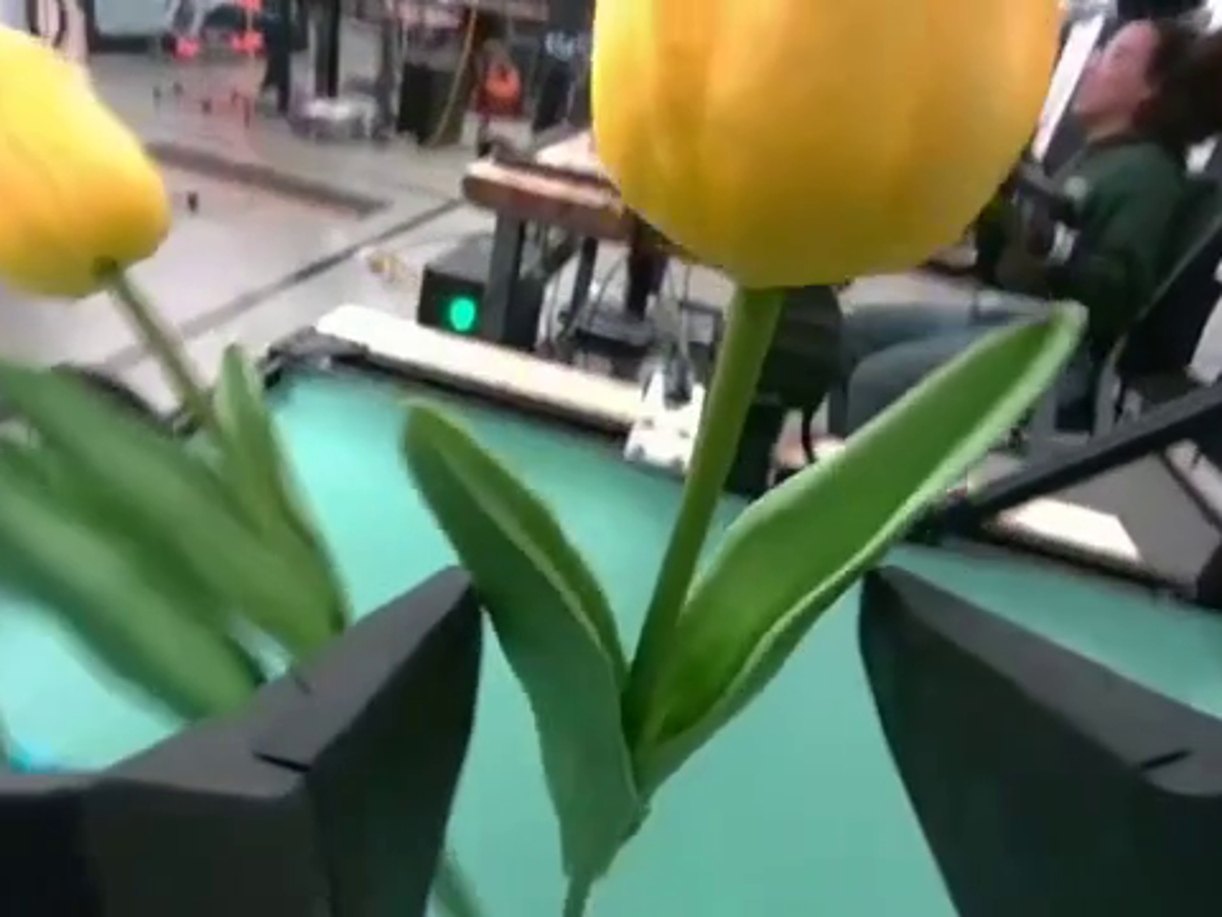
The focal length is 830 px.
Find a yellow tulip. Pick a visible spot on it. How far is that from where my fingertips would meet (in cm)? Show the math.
Where the fingertips would meet: pixel (682, 609), depth ≈ 11.0 cm
Yellow tulip: pixel (818, 123), depth ≈ 7.2 cm
Ahead = object depth - fingertip depth = 7.2 - 11.0 = -3.8 cm
Right of the fingertips ≈ 0.8 cm
Down from the fingertips ≈ -4.9 cm
Distance = √(ahead² + right² + down²) = √((-3.8)² + 0.8² + (-4.9)²) = 6.3 cm
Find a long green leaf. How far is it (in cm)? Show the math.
Pixel: (818, 531)
Opposite edges: (793, 480), (875, 560)
Size in the image = √((875 - 793)² + (560 - 480)²) = 115 px
Physical size ≈ 1.6 cm
Depth = focal length × physical size / size in the image = 830 × 1.6 / 115 = 11.5 cm
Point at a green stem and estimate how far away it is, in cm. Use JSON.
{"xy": [757, 304], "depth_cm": 9.0}
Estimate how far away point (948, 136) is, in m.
0.07
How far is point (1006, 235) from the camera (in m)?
1.64
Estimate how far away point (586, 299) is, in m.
2.68
